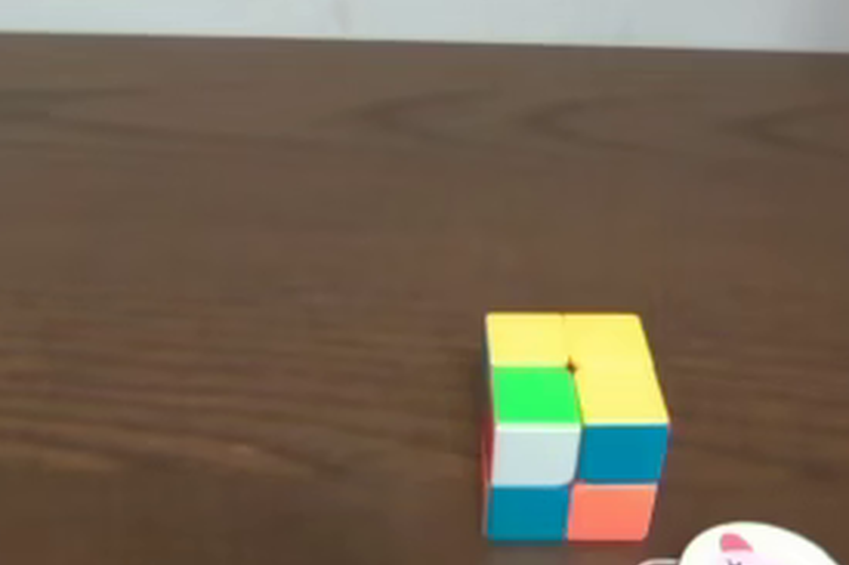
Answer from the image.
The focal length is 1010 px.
Hey, how wide's the multicoloured cube at (578, 424), in inches? -> Maybe 2 inches.
Please tell me the depth of the multicoloured cube at (578, 424) as seen from the camera. [inches] -> Approximately 11 inches.
